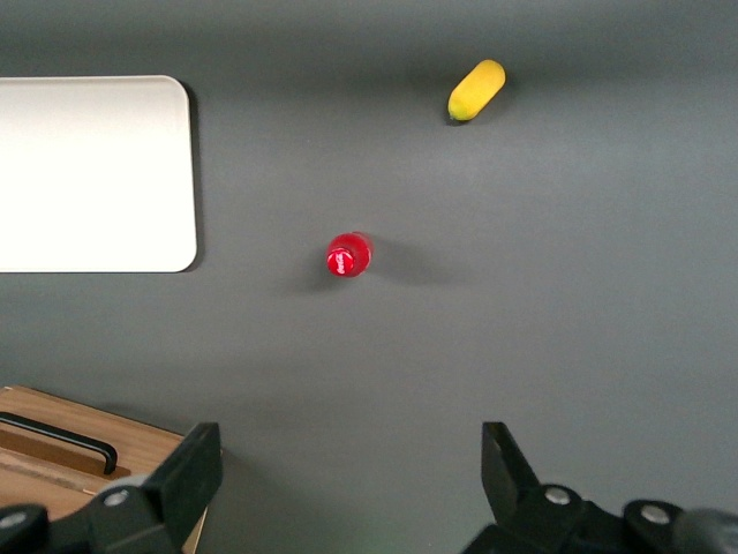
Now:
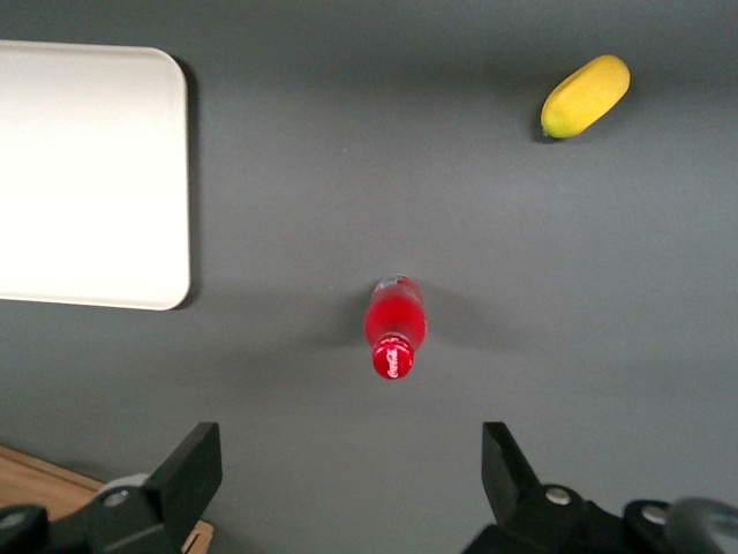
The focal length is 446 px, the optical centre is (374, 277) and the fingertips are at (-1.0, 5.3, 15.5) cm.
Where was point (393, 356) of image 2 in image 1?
[340, 259]
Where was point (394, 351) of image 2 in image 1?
[341, 255]
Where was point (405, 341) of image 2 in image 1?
[349, 250]
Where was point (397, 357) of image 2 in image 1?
[343, 259]
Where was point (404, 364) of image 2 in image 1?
[350, 265]
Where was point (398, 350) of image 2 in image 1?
[343, 254]
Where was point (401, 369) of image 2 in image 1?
[348, 269]
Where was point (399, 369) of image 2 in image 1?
[346, 268]
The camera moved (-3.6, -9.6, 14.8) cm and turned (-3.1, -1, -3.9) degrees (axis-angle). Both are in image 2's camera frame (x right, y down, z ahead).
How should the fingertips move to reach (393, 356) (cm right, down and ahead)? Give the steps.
In image 1: (340, 259)
Lens distortion: small
Corrected for the turn = (340, 259) rotated by (3.1, 1, 3.9) degrees = (350, 233)
Disparity in y = 233 - 356 = -123 px
Pixels from centre = 233 - 277 = -44 px
Depth = (focal length × move down - pixels from centre × move ahead) / disparity = (446 × (-9.6) - (-44) × 14.8) / (-123) = (-4281.6 - (-651.2)) / (-123) = -3630.4 / (-123) = 29.5 cm
Right of the camera = (x - centre x) × depth / focal length = (393 - 374) × 29.5 / 446 = 1.3 cm
Down from the camera = (y - centre y) × depth / focal length = (356 - 277) × 29.5 / 446 = 5.2 cm
From the fingertips = (right, down, depth) - fingertips = (1.3, 5.2, 29.5) - (-1.0, 5.3, 15.5) = (2.3, -0.1, 14.0) cm
Between the fingers? no
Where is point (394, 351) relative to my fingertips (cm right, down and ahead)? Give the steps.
In image 1: (341, 255)
Lens distortion: small
Corrected for the turn = (341, 255) rotated by (3.1, 1, 3.9) degrees = (351, 229)
Disparity in y = 229 - 351 = -122 px
Pixels from centre = 229 - 277 = -48 px
Depth = (focal length × move down - pixels from centre × move ahead) / disparity = (446 × (-9.6) - (-48) × 14.8) / (-122) = (-4281.6 - (-710.4)) / (-122) = -3571.2 / (-122) = 29.3 cm
Right of the camera = (x - centre x) × depth / focal length = (394 - 374) × 29.3 / 446 = 1.3 cm
Down from the camera = (y - centre y) × depth / focal length = (351 - 277) × 29.3 / 446 = 4.9 cm
From the fingertips = (right, down, depth) - fingertips = (1.3, 4.9, 29.3) - (-1.0, 5.3, 15.5) = (2.3, -0.4, 13.8) cm
Between the fingers? no
